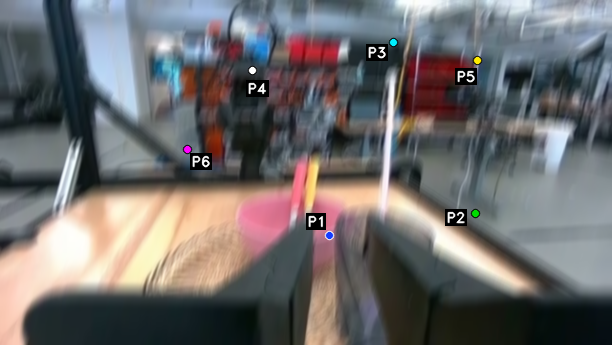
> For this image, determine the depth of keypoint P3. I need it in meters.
4.88
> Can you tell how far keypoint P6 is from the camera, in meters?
2.78
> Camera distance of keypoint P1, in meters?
0.36
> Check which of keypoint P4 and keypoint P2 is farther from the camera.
keypoint P2
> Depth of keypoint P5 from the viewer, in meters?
4.90
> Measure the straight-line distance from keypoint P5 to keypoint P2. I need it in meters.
3.30
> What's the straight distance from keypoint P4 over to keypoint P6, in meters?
2.42
